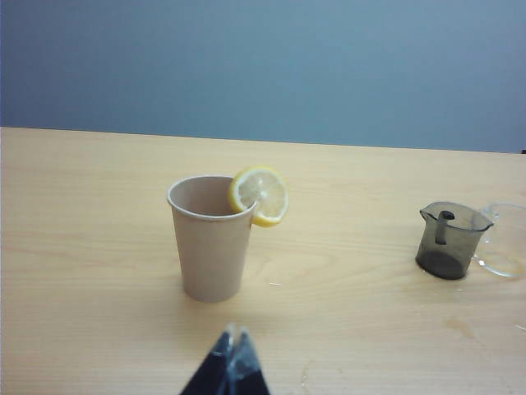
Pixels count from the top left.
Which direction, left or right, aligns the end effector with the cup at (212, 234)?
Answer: left
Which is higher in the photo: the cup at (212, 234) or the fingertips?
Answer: the cup at (212, 234)
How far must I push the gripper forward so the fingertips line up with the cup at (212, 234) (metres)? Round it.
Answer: 0.17m
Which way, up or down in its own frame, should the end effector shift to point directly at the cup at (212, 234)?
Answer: down
